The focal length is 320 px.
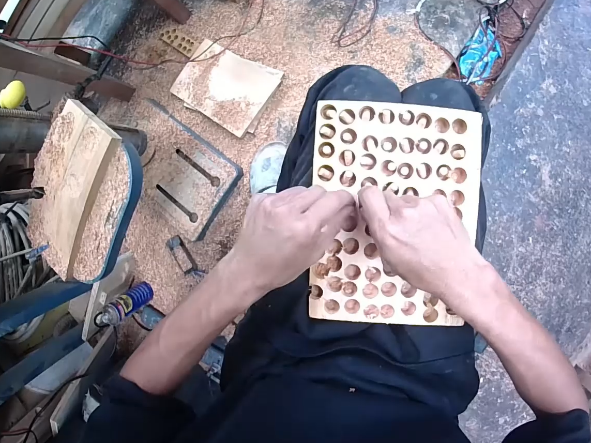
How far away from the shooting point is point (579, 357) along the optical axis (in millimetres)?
657

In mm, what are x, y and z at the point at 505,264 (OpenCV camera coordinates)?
(551, 108, 704)

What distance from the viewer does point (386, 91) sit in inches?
13.39

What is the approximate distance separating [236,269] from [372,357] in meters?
0.185

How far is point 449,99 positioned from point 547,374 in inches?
12.36

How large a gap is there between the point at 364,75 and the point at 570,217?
0.773 m

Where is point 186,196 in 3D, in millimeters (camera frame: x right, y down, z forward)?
(-287, -68, 803)

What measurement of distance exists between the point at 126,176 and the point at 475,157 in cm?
44.2

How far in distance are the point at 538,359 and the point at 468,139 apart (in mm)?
236

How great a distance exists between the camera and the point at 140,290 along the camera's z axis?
0.858m

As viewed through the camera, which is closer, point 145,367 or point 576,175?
point 145,367

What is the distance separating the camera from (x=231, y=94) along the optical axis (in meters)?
0.760

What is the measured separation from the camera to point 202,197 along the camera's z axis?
2.607 ft

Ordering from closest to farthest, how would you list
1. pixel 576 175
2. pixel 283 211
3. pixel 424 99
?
pixel 283 211, pixel 424 99, pixel 576 175

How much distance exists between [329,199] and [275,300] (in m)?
0.145

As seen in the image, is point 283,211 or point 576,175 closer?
point 283,211

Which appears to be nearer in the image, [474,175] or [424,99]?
[474,175]

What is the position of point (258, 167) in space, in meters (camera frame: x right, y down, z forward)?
(-0.091, -0.131, 0.766)

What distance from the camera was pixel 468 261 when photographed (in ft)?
0.789

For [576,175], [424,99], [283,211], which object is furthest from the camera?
[576,175]

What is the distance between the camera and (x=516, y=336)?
225 mm

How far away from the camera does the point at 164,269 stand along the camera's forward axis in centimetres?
87.8

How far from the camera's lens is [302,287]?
0.345 metres
